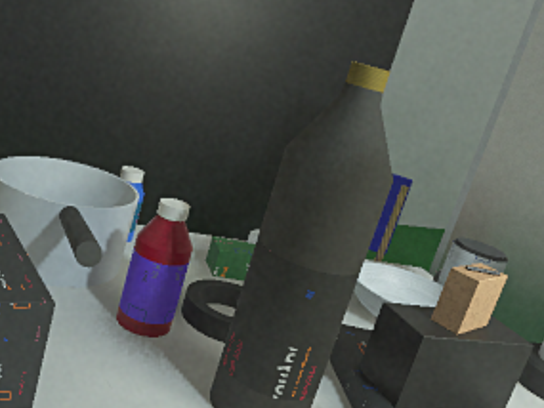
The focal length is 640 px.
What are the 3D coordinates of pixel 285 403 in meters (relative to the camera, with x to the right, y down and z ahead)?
(0.010, 0.163, 0.534)

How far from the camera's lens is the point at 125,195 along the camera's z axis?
2.570ft

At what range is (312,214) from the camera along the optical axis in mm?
492

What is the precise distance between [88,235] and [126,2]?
71.6 cm

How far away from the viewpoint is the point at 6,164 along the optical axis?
0.734 meters

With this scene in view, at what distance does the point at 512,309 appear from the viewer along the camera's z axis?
2199 mm

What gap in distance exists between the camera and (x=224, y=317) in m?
0.678

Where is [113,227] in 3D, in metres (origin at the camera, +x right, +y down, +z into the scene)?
(-0.174, 0.026, 0.692)

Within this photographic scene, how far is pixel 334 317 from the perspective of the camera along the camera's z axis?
52.5 centimetres

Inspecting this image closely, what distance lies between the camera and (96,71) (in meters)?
1.134

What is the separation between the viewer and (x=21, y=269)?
48.3cm

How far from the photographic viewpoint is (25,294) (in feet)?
1.474

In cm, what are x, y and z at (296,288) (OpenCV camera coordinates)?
(1.8, 6.6, 50.6)
